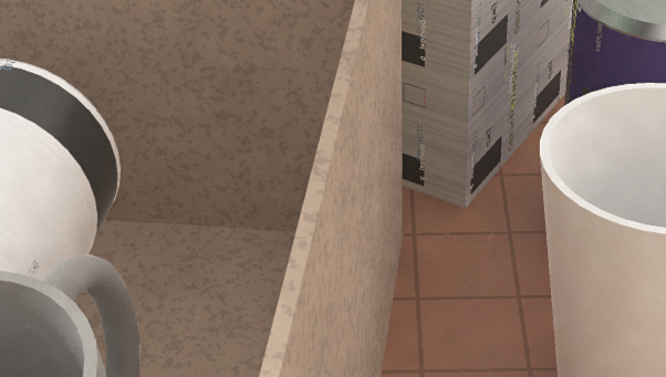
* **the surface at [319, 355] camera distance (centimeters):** 34.0
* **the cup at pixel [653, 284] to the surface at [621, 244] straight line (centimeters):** 1.8
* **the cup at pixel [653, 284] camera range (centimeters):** 43.0
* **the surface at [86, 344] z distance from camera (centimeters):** 31.3
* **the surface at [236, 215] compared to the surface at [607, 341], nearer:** surface at [607, 341]
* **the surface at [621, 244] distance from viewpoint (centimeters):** 42.3
